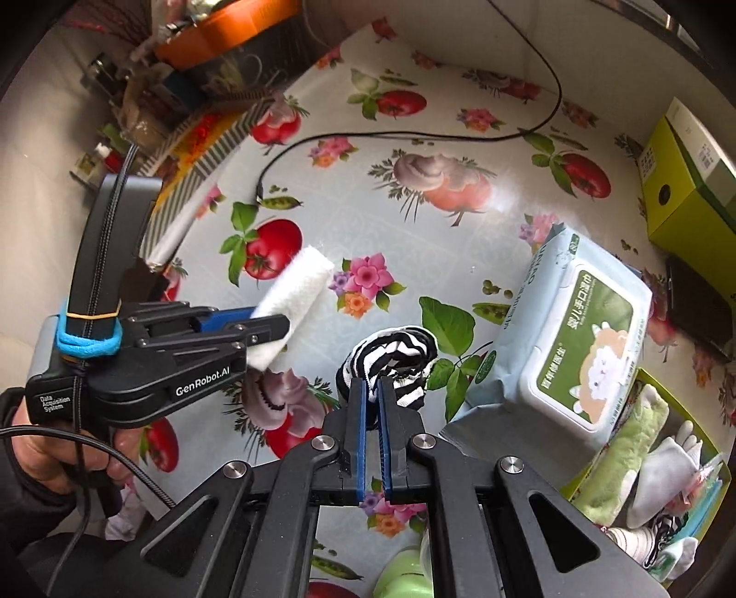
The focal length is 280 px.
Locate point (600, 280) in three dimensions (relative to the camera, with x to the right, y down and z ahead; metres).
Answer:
(0.143, -0.020, 0.130)

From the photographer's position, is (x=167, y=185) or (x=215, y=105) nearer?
(x=167, y=185)

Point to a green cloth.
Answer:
[630, 442]

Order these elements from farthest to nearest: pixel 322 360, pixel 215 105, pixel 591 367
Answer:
pixel 215 105
pixel 322 360
pixel 591 367

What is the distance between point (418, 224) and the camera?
0.777 ft

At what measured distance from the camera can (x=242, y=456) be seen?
8.30 inches

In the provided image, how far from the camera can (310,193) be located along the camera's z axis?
0.900ft

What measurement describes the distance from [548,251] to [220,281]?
0.973 feet

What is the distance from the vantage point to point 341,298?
0.763 feet

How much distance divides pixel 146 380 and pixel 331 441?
80mm

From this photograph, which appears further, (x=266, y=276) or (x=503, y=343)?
(x=266, y=276)

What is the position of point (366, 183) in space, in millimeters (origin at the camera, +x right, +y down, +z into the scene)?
(-1, -129, 263)

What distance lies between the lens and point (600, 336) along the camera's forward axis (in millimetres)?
120

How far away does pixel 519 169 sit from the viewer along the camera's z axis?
0.234m

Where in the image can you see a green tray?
(584, 479)

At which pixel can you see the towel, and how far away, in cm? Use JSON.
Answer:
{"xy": [295, 295], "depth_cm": 20.2}

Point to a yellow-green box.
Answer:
(686, 184)

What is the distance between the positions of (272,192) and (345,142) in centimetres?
10.3

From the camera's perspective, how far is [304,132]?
30.2 centimetres

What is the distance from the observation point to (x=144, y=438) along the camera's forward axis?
0.238 metres
